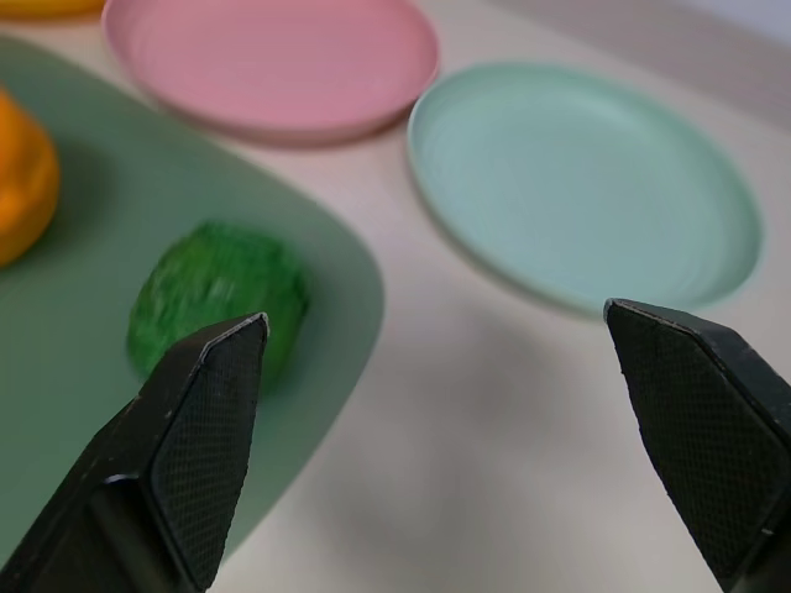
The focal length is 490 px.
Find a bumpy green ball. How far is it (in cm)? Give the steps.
Location: (226, 272)
Endpoints: (138, 297), (308, 306)
Apparent size = √((308 − 138)² + (306 − 297)²) = 170 px
Actual size ≈ 5.2 cm
Distance = focal length × actual size ÷ apparent size = 490 × 5.2 ÷ 170 = 15.0 cm
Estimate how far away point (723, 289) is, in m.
0.236
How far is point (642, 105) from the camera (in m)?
0.320
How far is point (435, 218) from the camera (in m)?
0.256
